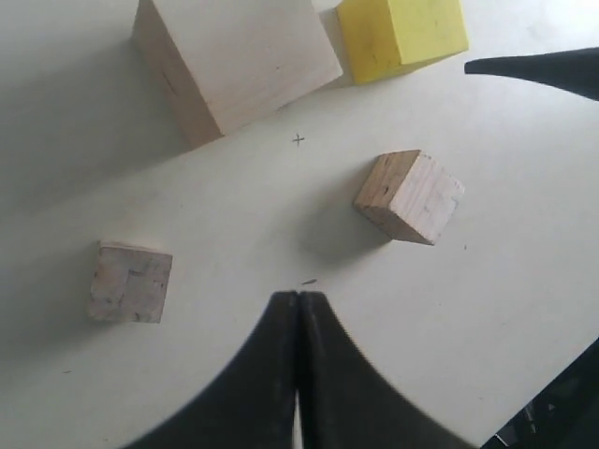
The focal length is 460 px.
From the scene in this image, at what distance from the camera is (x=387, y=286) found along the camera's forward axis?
36.7 cm

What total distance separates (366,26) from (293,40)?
0.09 metres

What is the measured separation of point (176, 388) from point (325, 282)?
0.12 m

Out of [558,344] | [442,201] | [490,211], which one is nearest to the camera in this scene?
[442,201]

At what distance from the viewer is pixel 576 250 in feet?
1.49

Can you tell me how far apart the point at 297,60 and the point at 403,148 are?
0.15m

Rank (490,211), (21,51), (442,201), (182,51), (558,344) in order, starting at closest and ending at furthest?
(182,51), (21,51), (442,201), (490,211), (558,344)

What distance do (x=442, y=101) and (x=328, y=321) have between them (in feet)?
1.07

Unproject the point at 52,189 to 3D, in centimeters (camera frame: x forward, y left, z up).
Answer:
(27.2, 14.3, 0.8)

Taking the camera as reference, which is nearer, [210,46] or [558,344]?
[210,46]

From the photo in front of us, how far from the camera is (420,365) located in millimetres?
382

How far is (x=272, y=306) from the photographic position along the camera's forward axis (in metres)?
0.11

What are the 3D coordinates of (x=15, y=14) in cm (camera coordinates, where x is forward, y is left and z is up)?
(26.3, 16.0, 10.7)

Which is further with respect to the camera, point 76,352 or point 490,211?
point 490,211

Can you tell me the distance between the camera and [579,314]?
0.46 meters

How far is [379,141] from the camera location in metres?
0.36

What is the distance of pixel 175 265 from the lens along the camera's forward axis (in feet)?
0.99

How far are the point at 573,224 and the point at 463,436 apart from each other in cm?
22.5

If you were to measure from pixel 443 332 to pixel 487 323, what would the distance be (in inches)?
1.92

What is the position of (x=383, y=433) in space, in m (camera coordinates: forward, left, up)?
(0.061, -0.011, -0.030)

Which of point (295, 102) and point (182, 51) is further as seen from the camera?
point (295, 102)

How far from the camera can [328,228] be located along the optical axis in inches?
13.59

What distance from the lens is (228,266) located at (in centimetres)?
31.6
